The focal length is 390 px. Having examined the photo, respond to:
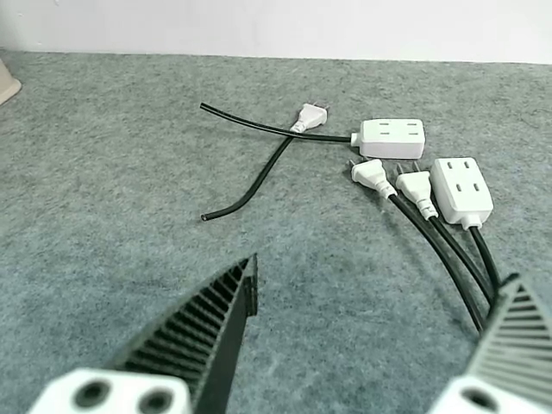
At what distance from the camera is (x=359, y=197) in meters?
0.295

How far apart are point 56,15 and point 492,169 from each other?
46.8 cm

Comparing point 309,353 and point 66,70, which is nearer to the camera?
point 309,353

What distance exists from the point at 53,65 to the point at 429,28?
394 millimetres

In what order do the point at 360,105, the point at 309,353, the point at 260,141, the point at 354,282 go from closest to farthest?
the point at 309,353, the point at 354,282, the point at 260,141, the point at 360,105

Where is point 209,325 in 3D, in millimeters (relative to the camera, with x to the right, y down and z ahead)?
(-17, 29, 97)

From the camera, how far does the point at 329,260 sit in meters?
0.257

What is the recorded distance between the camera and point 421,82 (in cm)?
39.9

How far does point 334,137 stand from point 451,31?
7.46 inches

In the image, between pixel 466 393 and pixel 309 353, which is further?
pixel 309 353

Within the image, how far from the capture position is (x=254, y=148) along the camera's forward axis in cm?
33.0

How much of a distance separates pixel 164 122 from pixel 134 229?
0.122 metres

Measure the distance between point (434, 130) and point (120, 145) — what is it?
0.900ft

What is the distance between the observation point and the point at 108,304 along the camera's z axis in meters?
0.236

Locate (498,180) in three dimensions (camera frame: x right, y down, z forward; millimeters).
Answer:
(176, -21, 309)

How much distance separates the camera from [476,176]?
0.275 meters

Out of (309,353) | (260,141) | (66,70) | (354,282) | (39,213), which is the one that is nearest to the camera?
(309,353)

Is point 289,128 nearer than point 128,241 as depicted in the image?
No

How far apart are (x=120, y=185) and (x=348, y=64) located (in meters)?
0.269

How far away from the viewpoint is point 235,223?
277 millimetres

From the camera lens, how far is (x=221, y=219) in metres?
0.279

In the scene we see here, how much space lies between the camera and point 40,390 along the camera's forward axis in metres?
0.204

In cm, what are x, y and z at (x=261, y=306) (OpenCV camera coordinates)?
(-0.9, 6.0, 23.5)
